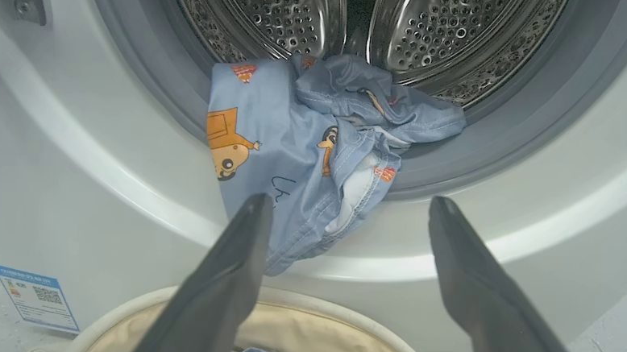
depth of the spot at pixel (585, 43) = 21.9 cm
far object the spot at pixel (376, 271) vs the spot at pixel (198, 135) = The spot at pixel (376, 271)
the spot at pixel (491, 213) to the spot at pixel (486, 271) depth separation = 23.0 cm
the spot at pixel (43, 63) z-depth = 27.2 cm
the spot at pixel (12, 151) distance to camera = 30.8 cm
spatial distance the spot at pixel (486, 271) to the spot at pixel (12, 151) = 34.4 cm
